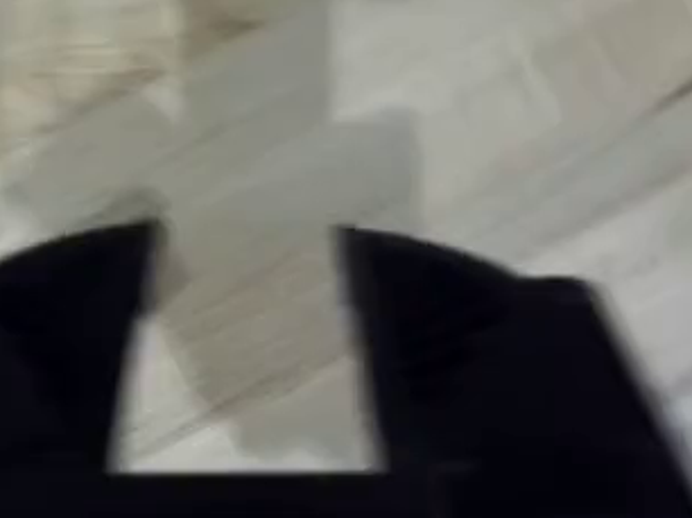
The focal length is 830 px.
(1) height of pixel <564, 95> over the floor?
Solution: 0.0 centimetres
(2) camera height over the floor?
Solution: 33.1 centimetres
